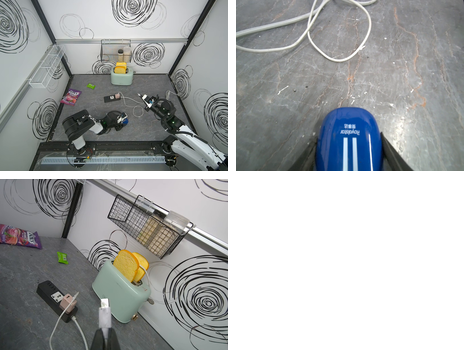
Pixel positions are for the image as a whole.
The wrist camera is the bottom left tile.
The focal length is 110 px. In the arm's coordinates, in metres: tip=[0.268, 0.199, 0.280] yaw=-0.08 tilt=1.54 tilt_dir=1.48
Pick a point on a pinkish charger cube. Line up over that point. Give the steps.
Pinkish charger cube: pixel (68, 303)
Going straight down, the gripper lands at: (105, 334)
Offset right in the image ≈ -0.035 m
Offset up in the image ≈ 0.199 m
Image right, in the arm's axes = (cos(yaw), sin(yaw)) = (cos(-0.08), sin(-0.08)) = (0.997, -0.080)
Image up, in the arm's axes = (-sin(yaw), cos(yaw)) = (0.080, 0.997)
Move = offset right * image right + offset up * image up = -0.035 * (0.997, -0.080) + 0.199 * (0.080, 0.997) = (-0.019, 0.201) m
New position = tip + move = (0.268, 0.199) + (-0.019, 0.201) = (0.249, 0.400) m
Length of the move = sqrt((-0.019)^2 + 0.201^2) = 0.202 m
Lined up before moving (within 0.02 m)? 0.202 >= 0.02, so no
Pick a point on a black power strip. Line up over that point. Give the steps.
Black power strip: pixel (51, 291)
Going straight down, the gripper lands at: (105, 334)
Offset right in the image ≈ -0.105 m
Offset up in the image ≈ 0.257 m
Image right, in the arm's axes = (cos(yaw), sin(yaw)) = (cos(-0.08), sin(-0.08)) = (0.997, -0.080)
Image up, in the arm's axes = (-sin(yaw), cos(yaw)) = (0.080, 0.997)
Move = offset right * image right + offset up * image up = -0.105 * (0.997, -0.080) + 0.257 * (0.080, 0.997) = (-0.084, 0.265) m
New position = tip + move = (0.268, 0.199) + (-0.084, 0.265) = (0.184, 0.464) m
Length of the move = sqrt((-0.084)^2 + 0.265^2) = 0.278 m
Lined up before moving (within 0.02 m)? 0.278 >= 0.02, so no
